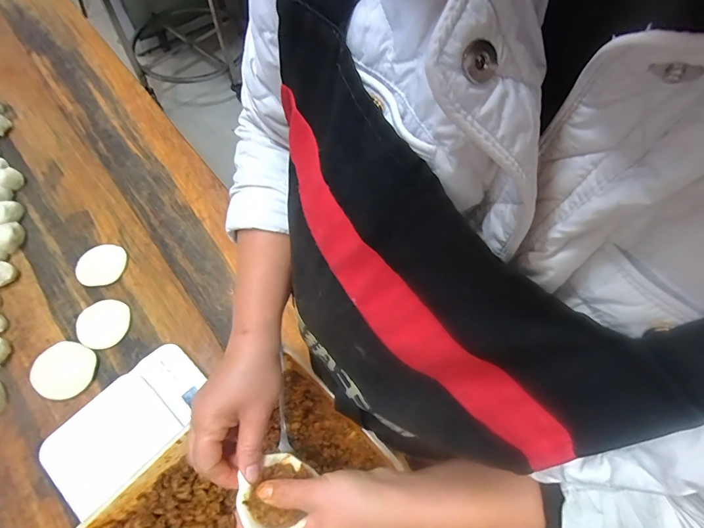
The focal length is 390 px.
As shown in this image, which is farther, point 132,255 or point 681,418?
point 132,255

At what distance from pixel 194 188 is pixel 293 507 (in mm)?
579

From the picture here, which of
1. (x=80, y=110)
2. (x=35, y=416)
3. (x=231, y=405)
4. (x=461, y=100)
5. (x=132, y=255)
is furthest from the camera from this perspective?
(x=80, y=110)

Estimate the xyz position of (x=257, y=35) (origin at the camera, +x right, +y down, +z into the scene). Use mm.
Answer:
(-60, -146, 252)

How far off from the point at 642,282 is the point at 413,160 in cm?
9.8

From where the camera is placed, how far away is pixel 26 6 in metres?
1.009

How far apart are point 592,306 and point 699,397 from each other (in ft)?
0.147

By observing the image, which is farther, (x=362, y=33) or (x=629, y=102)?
(x=362, y=33)

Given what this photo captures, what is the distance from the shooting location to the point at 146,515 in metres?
0.440

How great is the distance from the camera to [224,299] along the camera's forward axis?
2.042ft

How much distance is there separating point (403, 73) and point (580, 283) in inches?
4.55

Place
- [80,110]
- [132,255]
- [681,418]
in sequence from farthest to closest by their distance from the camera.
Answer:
[80,110], [132,255], [681,418]

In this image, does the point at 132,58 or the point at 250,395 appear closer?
the point at 250,395

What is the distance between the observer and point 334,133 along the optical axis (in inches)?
7.70

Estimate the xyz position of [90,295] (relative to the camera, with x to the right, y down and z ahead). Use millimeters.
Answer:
(-416, 51, 629)

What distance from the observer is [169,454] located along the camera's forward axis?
44.0 centimetres

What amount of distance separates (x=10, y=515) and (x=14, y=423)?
0.112m

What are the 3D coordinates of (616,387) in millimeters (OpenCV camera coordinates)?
(106, 50, 159)

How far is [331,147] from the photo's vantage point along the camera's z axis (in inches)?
7.84

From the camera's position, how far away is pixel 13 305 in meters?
0.613

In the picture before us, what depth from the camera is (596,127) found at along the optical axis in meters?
0.133

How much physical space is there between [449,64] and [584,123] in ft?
0.186

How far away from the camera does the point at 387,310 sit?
0.692 feet
